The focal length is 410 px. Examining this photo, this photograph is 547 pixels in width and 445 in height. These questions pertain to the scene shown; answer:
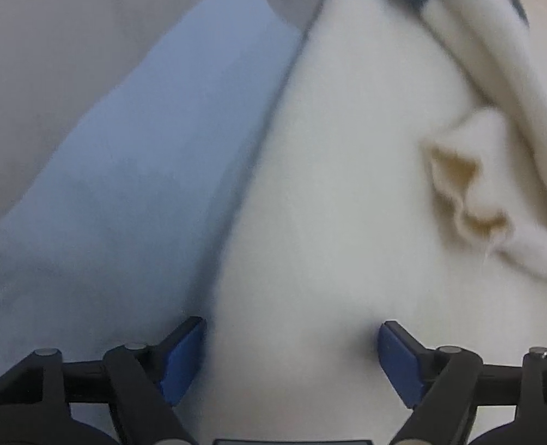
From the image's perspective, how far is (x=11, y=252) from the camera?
0.434 feet

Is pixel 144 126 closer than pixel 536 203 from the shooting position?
Yes

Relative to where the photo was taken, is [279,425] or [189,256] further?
[189,256]

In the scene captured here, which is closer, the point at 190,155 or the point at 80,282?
the point at 80,282

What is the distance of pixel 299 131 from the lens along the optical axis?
176 mm

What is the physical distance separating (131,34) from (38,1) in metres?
0.059

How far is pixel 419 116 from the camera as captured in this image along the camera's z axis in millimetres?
207

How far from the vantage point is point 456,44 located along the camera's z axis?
0.234 meters

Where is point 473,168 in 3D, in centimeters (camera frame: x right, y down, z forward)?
(9.7, -2.7, 18.2)

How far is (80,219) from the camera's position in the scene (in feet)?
0.479

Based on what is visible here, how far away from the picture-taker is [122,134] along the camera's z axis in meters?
0.161

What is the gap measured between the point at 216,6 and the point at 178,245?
13.1 cm

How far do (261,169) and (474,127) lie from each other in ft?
0.421

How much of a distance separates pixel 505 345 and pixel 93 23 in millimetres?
269

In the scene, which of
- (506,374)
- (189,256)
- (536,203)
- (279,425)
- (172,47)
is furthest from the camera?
(536,203)

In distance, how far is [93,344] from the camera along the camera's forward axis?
0.442 ft

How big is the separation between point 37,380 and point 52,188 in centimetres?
8.6

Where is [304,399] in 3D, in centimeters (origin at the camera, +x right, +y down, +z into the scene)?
(1.1, 6.5, 14.0)

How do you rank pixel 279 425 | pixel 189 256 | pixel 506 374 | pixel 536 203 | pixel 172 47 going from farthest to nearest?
1. pixel 536 203
2. pixel 172 47
3. pixel 189 256
4. pixel 279 425
5. pixel 506 374

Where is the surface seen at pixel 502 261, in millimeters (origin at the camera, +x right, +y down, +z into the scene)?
(125, 21, 199)

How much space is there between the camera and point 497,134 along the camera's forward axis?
0.214 m

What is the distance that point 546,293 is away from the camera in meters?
0.207

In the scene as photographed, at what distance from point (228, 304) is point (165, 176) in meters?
0.057
